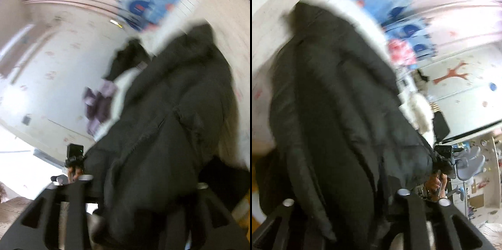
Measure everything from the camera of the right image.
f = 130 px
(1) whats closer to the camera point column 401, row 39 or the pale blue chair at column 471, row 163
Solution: The pale blue chair at column 471, row 163.
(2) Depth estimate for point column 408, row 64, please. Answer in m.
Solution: 1.23m.
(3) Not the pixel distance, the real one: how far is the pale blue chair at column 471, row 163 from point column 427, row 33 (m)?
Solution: 1.39m.
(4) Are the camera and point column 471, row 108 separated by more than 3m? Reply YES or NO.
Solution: NO.
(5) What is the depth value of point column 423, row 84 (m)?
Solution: 1.30m.
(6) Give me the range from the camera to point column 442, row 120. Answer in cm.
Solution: 162cm.
